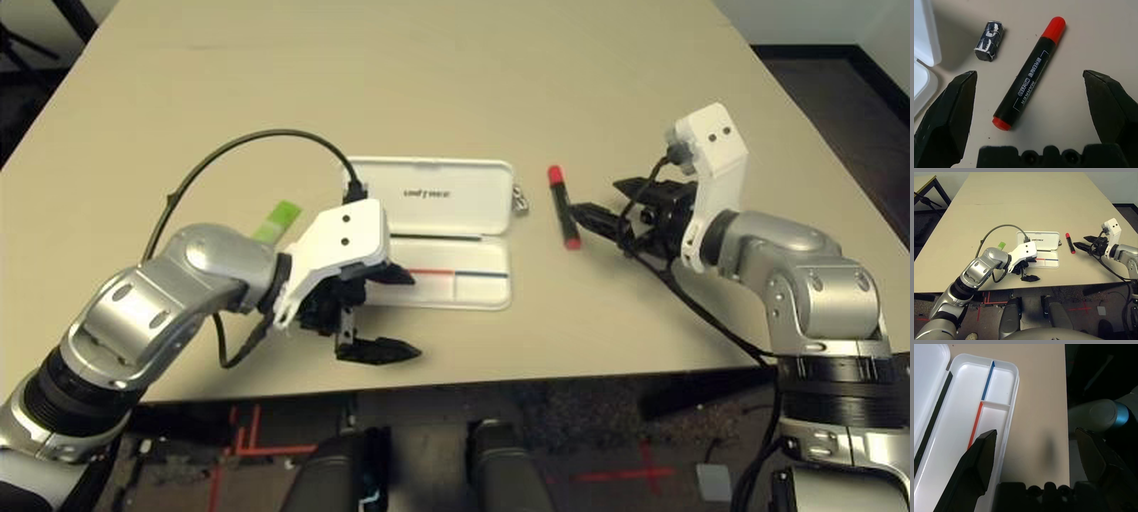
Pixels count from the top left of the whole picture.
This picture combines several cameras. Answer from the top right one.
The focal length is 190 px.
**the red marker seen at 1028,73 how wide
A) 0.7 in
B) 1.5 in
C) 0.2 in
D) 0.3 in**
A

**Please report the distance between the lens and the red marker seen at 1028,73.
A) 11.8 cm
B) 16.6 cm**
B

